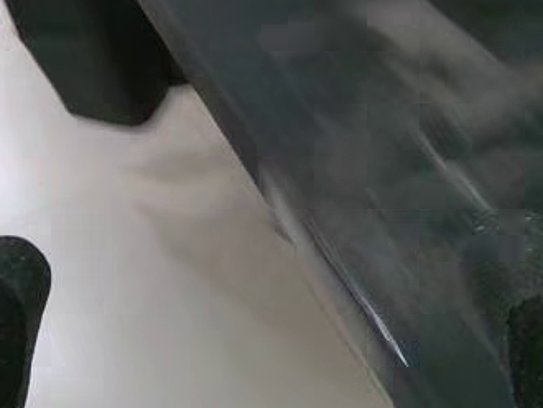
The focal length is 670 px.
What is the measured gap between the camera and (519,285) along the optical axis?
0.087 metres

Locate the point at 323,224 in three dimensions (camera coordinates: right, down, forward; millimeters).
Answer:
(15, 6, 206)

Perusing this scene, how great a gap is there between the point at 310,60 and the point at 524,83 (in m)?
0.071

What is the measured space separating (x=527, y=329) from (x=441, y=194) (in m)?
0.122

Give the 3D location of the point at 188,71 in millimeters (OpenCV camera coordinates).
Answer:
(-33, -52, 262)

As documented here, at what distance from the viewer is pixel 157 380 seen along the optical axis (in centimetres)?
90.8

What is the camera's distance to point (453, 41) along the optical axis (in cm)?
23.9

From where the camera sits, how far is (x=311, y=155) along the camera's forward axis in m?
0.219

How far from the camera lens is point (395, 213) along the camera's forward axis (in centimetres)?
20.3

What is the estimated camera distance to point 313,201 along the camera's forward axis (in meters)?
0.210

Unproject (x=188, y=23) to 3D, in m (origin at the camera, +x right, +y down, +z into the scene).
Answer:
(-0.032, -0.070, 0.260)

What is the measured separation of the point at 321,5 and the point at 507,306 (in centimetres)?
18.7

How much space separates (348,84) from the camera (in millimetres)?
233

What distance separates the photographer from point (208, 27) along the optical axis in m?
0.256

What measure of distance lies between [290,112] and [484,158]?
64mm

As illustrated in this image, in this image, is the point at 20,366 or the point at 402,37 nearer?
the point at 20,366

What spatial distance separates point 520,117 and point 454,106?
0.020m

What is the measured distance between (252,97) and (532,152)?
9.1 centimetres

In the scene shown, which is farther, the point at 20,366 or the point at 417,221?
the point at 417,221

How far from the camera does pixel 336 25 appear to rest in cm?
24.9
